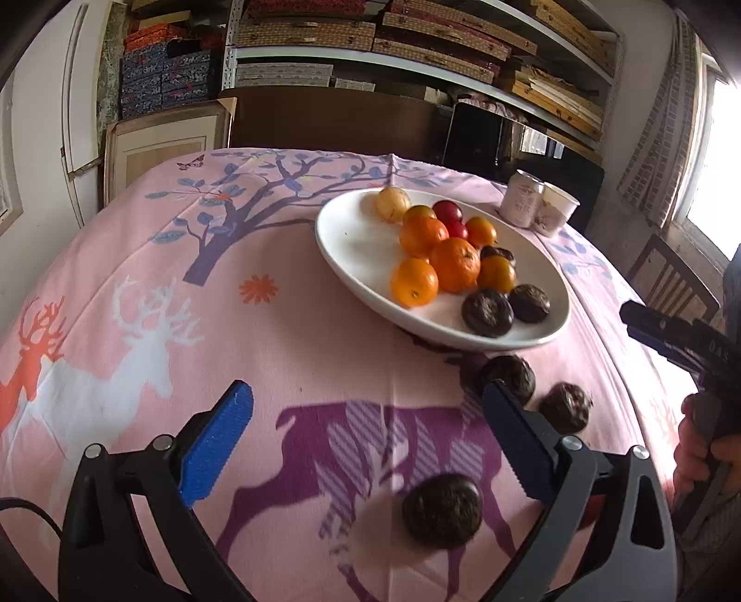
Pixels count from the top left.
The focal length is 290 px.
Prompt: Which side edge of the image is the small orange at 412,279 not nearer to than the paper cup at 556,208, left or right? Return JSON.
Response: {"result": "right"}

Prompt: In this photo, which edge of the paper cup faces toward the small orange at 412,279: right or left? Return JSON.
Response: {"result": "left"}

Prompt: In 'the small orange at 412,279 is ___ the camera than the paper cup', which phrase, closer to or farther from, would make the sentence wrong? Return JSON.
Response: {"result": "farther from"}

